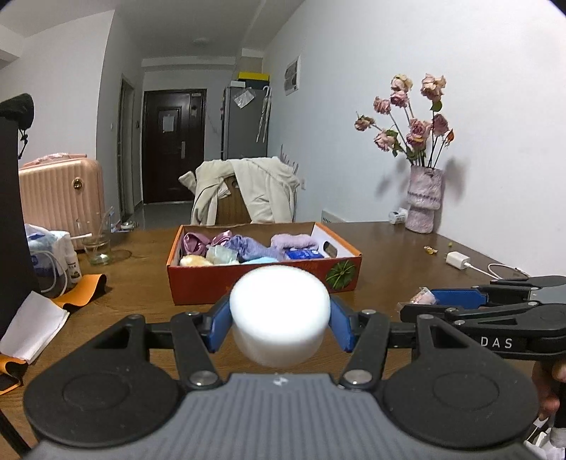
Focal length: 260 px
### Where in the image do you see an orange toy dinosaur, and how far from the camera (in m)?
Not in this picture.

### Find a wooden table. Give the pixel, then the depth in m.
389,255, 0.65 m

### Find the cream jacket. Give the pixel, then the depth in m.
255,191, 1.31 m

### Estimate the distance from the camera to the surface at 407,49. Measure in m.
0.86

